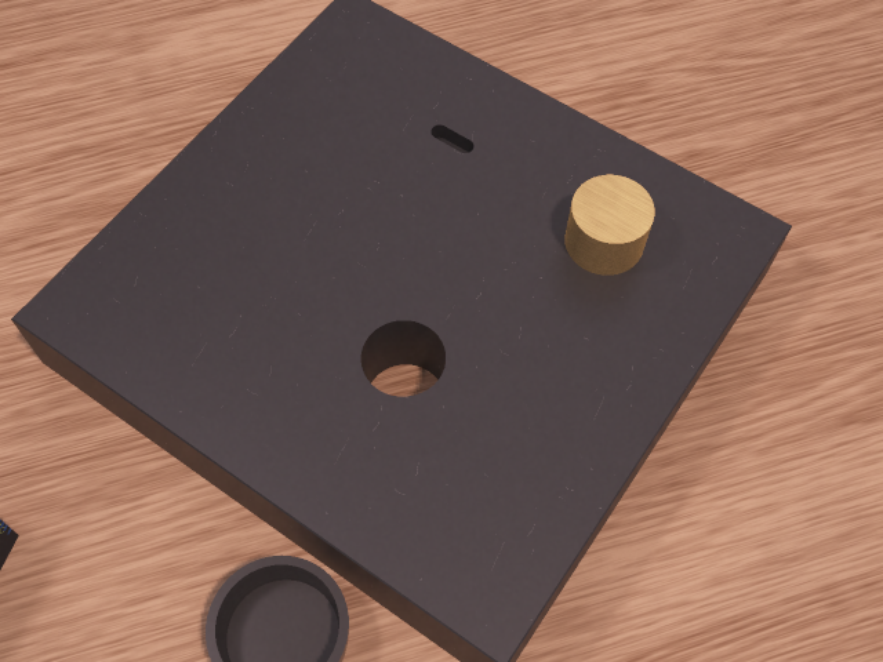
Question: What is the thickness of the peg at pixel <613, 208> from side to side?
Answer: 2.7 cm.

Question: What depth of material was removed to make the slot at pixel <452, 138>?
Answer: 0.7 cm.

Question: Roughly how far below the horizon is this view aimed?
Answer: 62°.

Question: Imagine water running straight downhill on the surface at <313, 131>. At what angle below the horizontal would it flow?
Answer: 0°.

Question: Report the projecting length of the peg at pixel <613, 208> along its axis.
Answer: 1.9 cm.

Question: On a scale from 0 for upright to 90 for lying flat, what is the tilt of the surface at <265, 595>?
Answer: 89°.

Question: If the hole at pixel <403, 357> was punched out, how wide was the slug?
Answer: 2.7 cm.

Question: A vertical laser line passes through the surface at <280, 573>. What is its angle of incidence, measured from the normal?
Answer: 85°.

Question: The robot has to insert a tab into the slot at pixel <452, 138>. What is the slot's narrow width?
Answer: 0.6 cm.

